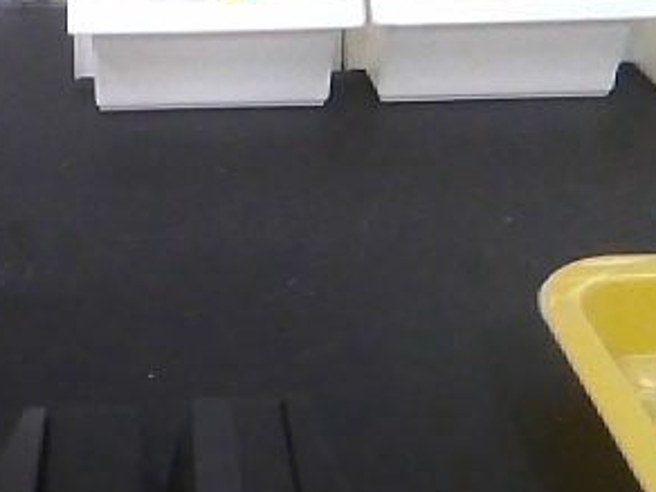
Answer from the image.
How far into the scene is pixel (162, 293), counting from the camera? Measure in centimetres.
45.1
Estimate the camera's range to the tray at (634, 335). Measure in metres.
0.426
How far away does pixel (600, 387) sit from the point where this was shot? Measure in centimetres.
36.3
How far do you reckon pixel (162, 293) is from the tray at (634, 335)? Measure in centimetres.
17.8
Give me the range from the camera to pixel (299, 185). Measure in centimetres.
54.1
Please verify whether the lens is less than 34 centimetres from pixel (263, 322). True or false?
False.
